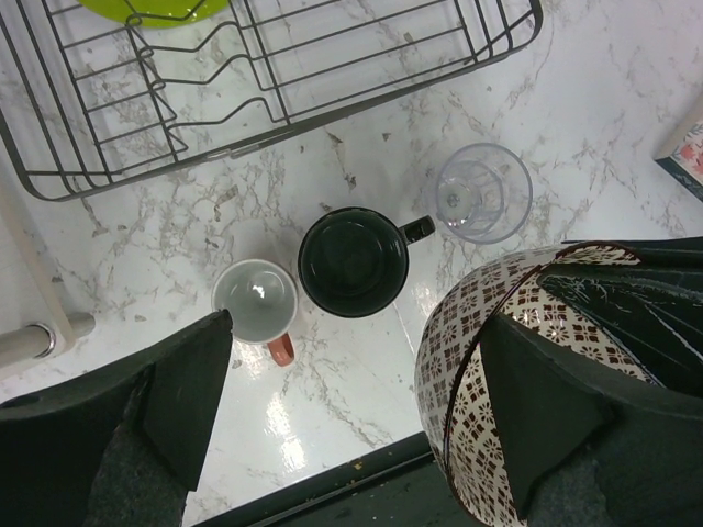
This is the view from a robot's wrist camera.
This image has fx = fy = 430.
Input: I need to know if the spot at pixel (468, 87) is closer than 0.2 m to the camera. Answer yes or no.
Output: No
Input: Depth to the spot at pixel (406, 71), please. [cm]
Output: 43.1 cm
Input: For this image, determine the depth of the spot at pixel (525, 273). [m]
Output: 0.144 m
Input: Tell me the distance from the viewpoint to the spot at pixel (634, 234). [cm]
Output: 46.2 cm
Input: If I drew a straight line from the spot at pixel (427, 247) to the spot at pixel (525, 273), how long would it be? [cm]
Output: 29.9 cm
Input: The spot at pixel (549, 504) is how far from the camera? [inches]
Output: 3.7 in
